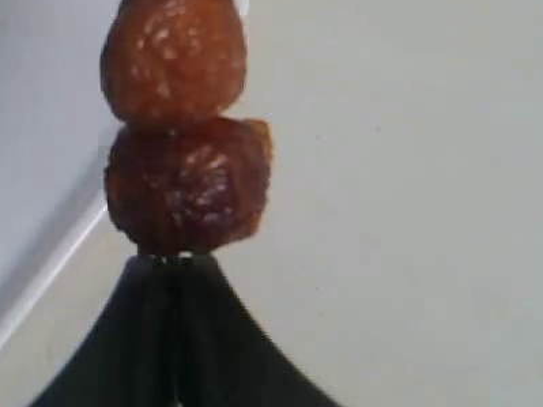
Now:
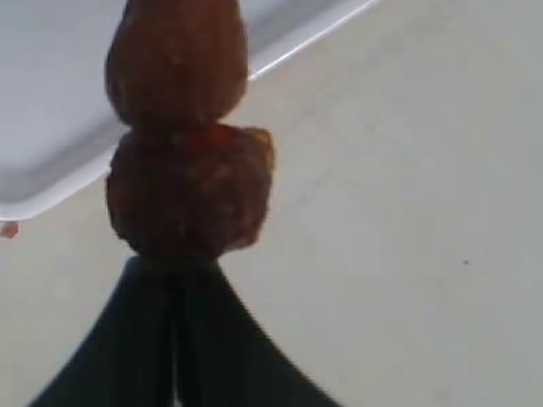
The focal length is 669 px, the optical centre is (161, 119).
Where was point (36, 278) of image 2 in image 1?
out of view
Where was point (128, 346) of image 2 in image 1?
on the gripper
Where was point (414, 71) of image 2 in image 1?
hidden
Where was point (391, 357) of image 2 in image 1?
out of view
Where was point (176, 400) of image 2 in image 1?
on the gripper
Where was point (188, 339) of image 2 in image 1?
on the gripper
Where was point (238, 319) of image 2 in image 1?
on the gripper
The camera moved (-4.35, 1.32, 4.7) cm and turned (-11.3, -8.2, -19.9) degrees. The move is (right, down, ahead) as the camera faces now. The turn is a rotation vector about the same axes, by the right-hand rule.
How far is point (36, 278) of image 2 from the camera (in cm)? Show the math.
Match in image 1: out of view, so can't triangulate
Depth by eye ≈ 23.5 cm
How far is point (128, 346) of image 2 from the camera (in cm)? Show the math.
Match in image 1: it moves with the camera, so can't triangulate
Depth by eye ≈ 8.6 cm
